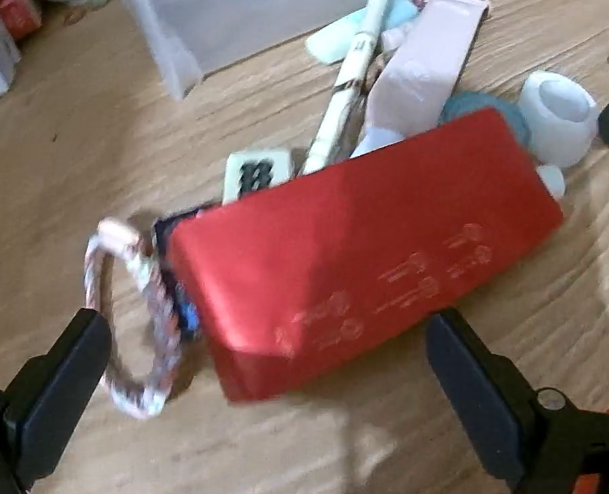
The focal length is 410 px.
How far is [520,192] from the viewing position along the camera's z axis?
0.130 meters

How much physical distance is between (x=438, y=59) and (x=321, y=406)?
154 mm

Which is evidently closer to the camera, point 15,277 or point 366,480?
point 366,480

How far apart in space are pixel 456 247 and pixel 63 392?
0.113 m

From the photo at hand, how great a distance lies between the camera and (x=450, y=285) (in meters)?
0.117

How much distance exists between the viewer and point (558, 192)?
13.8cm

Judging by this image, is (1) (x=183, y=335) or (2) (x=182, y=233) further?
(1) (x=183, y=335)

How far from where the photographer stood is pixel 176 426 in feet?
0.411

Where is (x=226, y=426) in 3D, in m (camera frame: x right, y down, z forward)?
(-0.024, 0.060, 0.125)

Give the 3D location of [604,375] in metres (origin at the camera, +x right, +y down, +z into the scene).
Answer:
(0.110, 0.050, 0.117)

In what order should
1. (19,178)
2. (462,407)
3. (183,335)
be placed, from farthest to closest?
(19,178)
(183,335)
(462,407)

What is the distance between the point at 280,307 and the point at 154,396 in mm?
55

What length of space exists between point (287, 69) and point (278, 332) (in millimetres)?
149

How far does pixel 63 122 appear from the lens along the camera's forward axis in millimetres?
202

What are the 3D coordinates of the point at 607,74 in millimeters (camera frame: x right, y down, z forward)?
(188, -96, 184)

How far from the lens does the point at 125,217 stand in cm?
16.7

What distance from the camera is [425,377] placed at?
4.99 inches

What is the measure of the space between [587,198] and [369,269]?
11.5 centimetres

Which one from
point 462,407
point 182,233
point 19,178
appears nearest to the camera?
point 462,407

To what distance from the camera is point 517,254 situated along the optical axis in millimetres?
124

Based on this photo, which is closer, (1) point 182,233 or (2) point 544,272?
(1) point 182,233

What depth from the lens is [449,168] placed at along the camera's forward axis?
12.8cm
